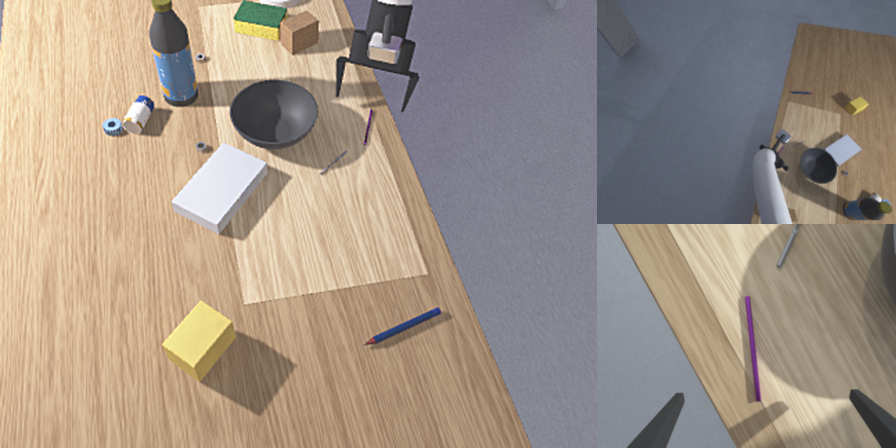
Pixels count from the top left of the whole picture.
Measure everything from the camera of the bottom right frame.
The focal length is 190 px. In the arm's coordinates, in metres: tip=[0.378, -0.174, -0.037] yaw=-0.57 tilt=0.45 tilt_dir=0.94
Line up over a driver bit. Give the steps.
Driver bit: pixel (752, 349)
Going straight down, the gripper lands at: (763, 388)
Error right in the picture ≈ -0.007 m
Error up in the picture ≈ 0.031 m
Picture right, in the arm's axes = (cos(yaw), sin(yaw)) = (cos(-0.57), sin(-0.57)) = (0.842, -0.540)
Picture up, in the arm's axes = (-sin(yaw), cos(yaw)) = (0.540, 0.842)
Move = error right × picture right + error up × picture up = -0.007 × (0.842, -0.540) + 0.031 × (0.540, 0.842) = (0.011, 0.030) m
Target = tip + move = (0.378, -0.174) + (0.011, 0.030) = (0.389, -0.144) m
Distance to move = √(0.011² + 0.030²) = 0.032 m
Lined up before the move (within 0.02 m)? 0.032 ≥ 0.02, so no
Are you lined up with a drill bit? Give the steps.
Drill bit: pixel (787, 246)
Going straight down, the gripper lands at: (763, 388)
Error right in the picture ≈ 0.023 m
Error up in the picture ≈ 0.112 m
Picture right, in the arm's axes = (cos(yaw), sin(yaw)) = (cos(-0.57), sin(-0.57)) = (0.842, -0.540)
Picture up, in the arm's axes = (-sin(yaw), cos(yaw)) = (0.540, 0.842)
Move = error right × picture right + error up × picture up = 0.023 × (0.842, -0.540) + 0.112 × (0.540, 0.842) = (0.080, 0.082) m
Target = tip + move = (0.378, -0.174) + (0.080, 0.082) = (0.458, -0.092) m
Distance to move = √(0.080² + 0.082²) = 0.115 m
Lined up (within 0.02 m)? 0.115 ≥ 0.02, so no
